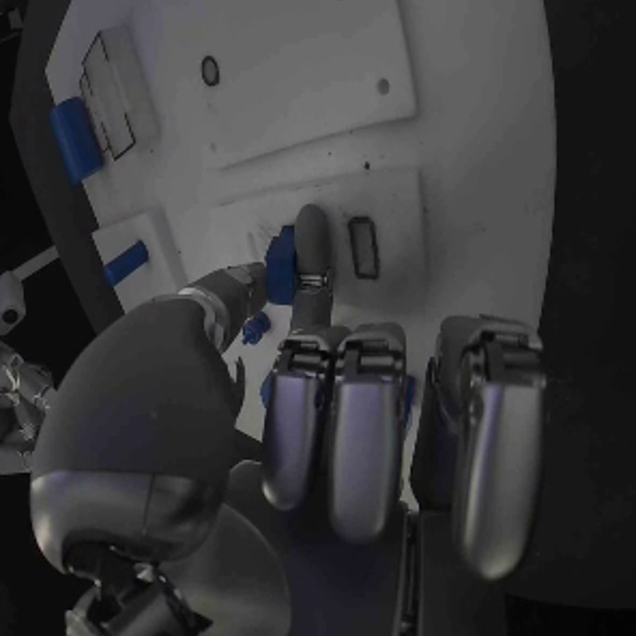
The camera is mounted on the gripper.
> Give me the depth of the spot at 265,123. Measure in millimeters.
Roughly 117 millimeters from the viewpoint.
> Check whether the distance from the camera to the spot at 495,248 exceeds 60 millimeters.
yes
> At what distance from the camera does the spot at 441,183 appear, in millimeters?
Around 108 millimeters.
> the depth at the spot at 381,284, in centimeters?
Roughly 13.2 centimeters from the viewpoint.
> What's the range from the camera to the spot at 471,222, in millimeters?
Looks like 109 millimeters.
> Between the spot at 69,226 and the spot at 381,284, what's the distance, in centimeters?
44.4 centimeters
